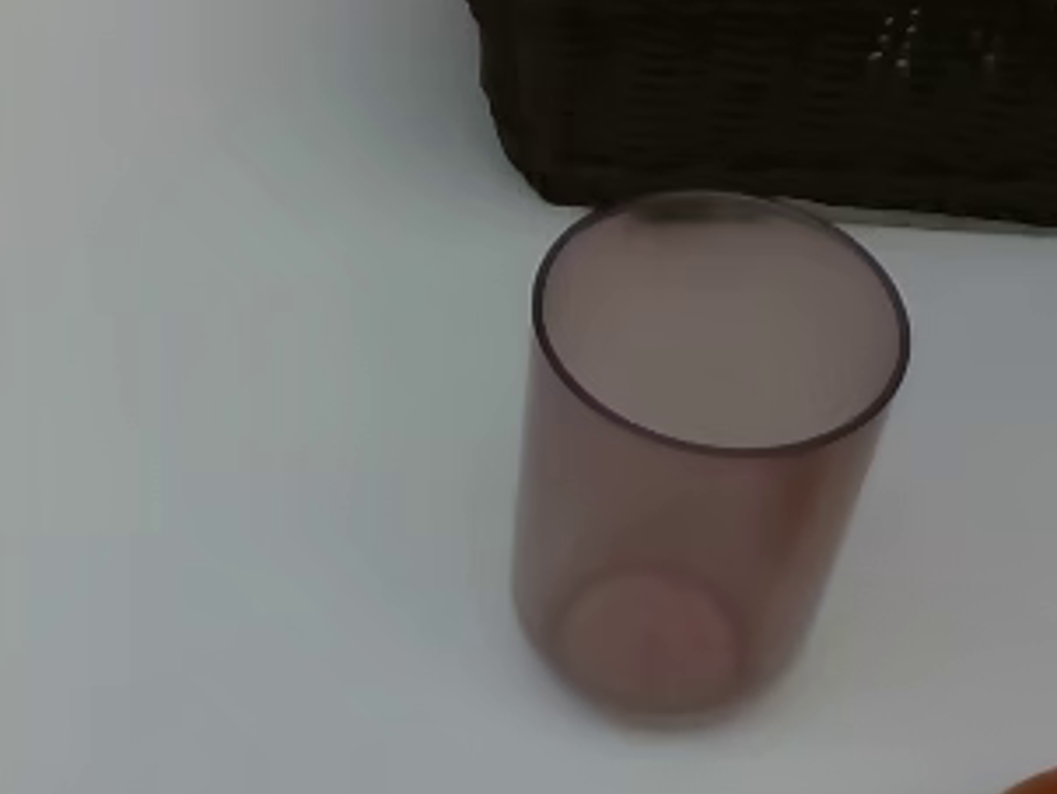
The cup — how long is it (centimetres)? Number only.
10.9
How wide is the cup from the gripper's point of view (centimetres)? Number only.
6.5
